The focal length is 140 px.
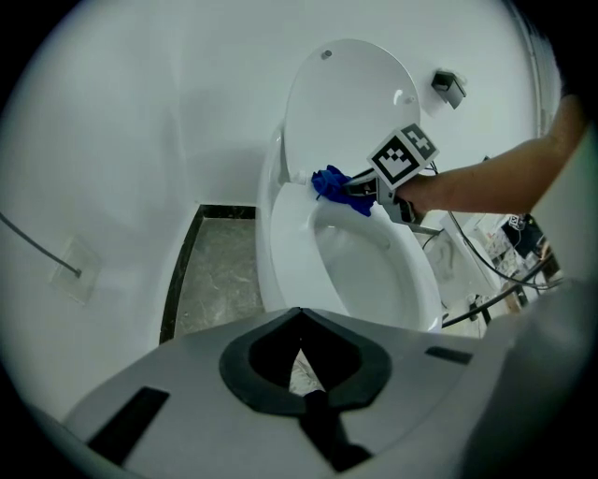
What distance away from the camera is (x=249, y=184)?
639mm

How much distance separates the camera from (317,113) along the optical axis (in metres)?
0.25

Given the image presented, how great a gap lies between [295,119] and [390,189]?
0.789 feet

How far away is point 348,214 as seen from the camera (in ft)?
1.15

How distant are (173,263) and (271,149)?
52.6 centimetres

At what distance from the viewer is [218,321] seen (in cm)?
42.5

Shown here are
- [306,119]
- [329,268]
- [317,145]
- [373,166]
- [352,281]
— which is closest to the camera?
[373,166]

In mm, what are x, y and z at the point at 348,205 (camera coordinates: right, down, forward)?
(117, -82, 327)

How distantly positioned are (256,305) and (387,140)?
23.41 inches

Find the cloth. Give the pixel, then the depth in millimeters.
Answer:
(334, 186), 290 millimeters

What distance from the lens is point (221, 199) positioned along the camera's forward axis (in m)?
0.66

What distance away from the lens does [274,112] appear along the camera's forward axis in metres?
0.43

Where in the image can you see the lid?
(350,102)

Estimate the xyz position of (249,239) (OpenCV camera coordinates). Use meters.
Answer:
(-0.261, 0.005, 0.693)

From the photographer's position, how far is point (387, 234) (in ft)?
1.10

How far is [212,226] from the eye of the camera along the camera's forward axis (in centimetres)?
69.1

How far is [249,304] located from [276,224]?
41.6 cm

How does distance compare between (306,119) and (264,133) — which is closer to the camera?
(306,119)

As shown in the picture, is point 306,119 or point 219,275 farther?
point 219,275
